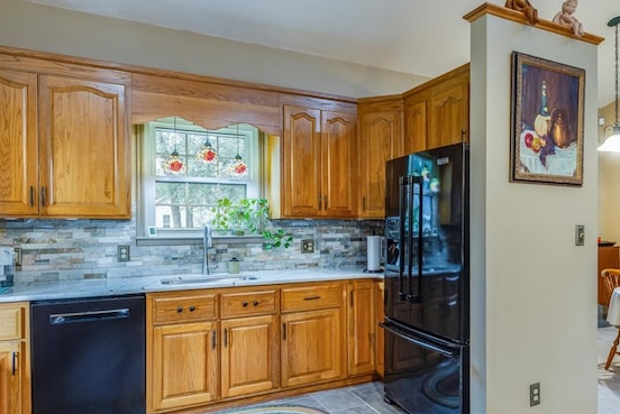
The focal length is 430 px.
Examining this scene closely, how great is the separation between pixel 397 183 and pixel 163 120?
1927 millimetres

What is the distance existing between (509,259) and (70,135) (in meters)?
2.79

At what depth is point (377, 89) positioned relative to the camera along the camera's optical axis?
13.5ft

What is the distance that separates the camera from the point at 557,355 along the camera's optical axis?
2.42 m

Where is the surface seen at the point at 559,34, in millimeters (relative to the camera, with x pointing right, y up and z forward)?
(1475, 1019, 2471)

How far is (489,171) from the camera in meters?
2.23

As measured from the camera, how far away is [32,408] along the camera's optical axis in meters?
2.48

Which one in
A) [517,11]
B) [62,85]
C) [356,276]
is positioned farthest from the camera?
[356,276]

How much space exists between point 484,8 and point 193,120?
2.04 m

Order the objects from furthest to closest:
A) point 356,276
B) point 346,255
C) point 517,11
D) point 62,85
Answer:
point 346,255 → point 356,276 → point 62,85 → point 517,11

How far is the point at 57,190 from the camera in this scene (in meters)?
2.79

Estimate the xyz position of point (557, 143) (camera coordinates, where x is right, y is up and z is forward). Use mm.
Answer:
(1443, 372, 2430)

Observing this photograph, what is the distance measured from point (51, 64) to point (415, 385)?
3.08 metres

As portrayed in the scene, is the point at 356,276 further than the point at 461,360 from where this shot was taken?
Yes

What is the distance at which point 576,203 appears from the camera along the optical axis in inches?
98.7

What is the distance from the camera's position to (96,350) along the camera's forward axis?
102 inches

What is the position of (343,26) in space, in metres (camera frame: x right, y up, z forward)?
(0.27, 1.47, 3.49)

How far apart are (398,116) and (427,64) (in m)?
0.88

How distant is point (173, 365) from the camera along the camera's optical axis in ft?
9.04

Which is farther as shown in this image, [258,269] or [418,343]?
[258,269]

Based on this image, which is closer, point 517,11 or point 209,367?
point 517,11

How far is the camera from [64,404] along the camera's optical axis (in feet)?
8.29

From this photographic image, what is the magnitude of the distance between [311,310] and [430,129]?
1.66 m
